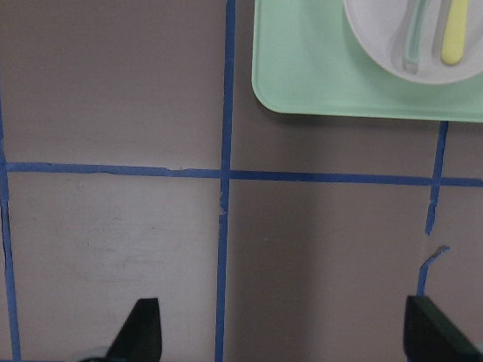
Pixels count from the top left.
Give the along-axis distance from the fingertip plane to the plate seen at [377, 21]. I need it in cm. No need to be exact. 31 centimeters
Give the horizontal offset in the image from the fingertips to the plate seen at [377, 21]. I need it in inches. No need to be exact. Right by 4 inches
